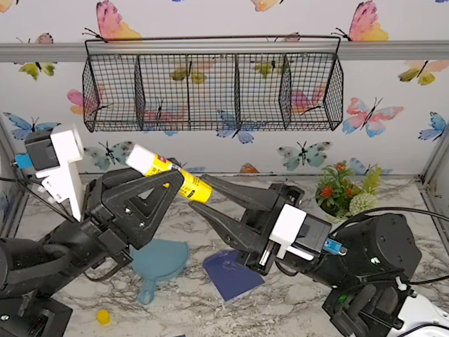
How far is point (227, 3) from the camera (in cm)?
90.3
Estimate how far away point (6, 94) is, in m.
1.062
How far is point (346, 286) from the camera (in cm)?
49.9
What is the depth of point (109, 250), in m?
0.415
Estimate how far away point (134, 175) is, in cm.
44.6
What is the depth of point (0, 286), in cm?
37.1
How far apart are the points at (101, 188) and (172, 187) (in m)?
0.074
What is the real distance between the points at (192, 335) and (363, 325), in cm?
51.5
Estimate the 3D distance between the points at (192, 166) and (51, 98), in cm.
42.4
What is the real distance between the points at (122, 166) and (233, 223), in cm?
86.8
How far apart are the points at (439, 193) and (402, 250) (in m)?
0.947
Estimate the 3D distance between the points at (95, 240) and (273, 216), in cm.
18.1
